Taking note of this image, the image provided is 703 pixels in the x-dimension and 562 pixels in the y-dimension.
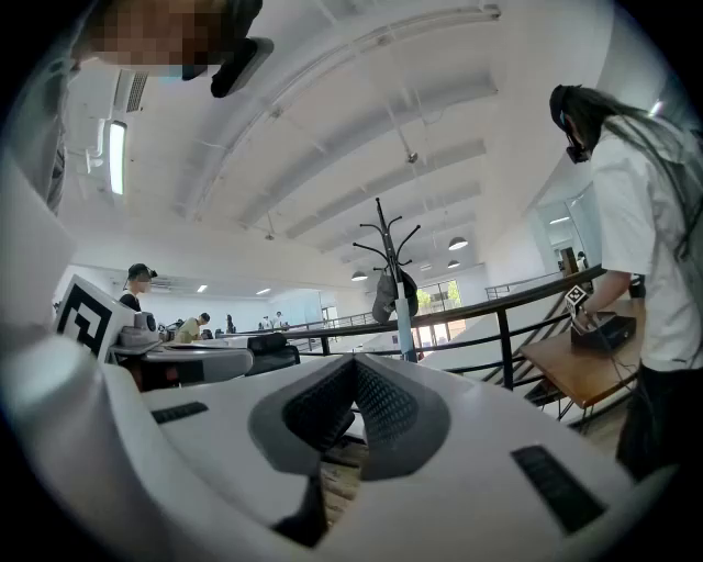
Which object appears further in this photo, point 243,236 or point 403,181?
point 243,236

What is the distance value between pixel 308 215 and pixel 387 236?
13.127 ft

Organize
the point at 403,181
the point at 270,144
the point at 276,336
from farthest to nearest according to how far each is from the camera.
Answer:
the point at 403,181, the point at 270,144, the point at 276,336

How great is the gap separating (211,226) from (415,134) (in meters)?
4.901

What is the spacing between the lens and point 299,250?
586.4cm

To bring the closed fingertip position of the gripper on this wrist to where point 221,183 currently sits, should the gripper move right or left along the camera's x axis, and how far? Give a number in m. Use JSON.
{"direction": "left", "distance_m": 2.442}

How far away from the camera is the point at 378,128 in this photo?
2.094 metres

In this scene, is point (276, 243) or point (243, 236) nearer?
point (243, 236)

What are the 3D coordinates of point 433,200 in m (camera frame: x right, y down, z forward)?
(2.245, -2.198, 4.191)

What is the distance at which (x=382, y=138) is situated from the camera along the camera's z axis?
243.1 centimetres

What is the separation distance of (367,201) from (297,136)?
2414 mm

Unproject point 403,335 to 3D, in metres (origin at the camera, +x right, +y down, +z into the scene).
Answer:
(0.253, 0.292, 0.800)

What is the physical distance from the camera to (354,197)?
3980mm

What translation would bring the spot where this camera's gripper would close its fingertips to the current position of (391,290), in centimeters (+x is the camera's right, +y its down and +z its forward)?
(21.9, 1.7, 81.1)

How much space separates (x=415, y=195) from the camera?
4.029 metres

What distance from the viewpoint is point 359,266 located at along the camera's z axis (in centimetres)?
697.9

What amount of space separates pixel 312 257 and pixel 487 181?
6.010 meters

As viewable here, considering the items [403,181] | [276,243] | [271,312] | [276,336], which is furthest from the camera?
[271,312]

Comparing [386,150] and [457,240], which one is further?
[457,240]

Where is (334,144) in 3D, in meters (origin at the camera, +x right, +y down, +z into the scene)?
(-0.334, -2.302, 2.398)

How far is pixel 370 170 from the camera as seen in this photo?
126.14 inches

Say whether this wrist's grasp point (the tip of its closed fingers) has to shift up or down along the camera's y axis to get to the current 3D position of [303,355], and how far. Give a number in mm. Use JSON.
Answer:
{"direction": "down", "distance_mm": 791}

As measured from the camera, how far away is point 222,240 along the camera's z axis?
3.910m

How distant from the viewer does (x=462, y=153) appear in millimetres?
2692

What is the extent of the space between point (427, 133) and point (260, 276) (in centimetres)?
576.9

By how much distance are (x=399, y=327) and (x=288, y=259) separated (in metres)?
5.499

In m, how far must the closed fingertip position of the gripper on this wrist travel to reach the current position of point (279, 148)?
3.270
